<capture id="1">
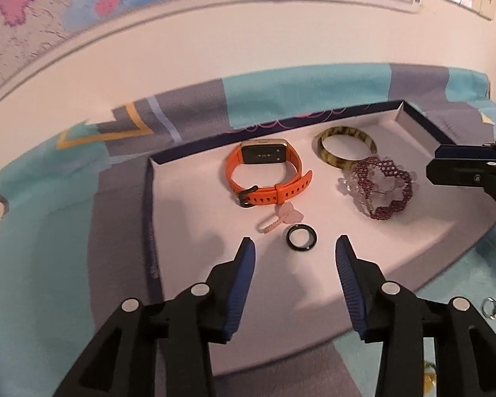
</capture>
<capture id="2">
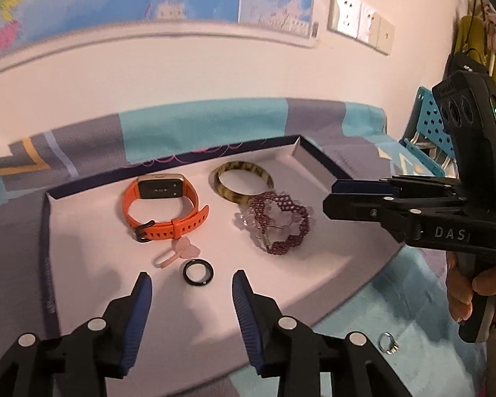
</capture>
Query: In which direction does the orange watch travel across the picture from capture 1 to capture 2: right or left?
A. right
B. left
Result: B
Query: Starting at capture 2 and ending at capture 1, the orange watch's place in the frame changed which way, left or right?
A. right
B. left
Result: A
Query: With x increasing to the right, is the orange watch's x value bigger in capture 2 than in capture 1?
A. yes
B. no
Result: B
